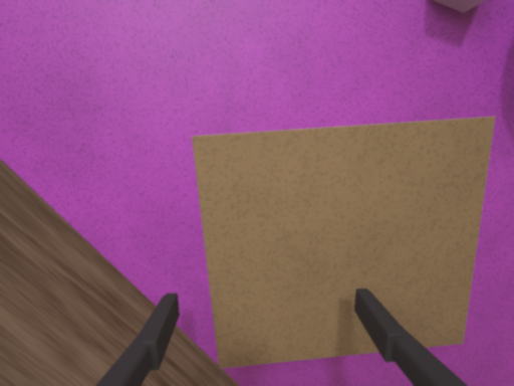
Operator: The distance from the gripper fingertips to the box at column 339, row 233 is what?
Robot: 2.5 inches
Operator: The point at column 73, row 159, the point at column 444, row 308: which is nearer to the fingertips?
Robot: The point at column 444, row 308
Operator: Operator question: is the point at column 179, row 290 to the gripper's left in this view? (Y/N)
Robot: Y
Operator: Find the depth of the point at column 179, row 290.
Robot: 7.7 inches
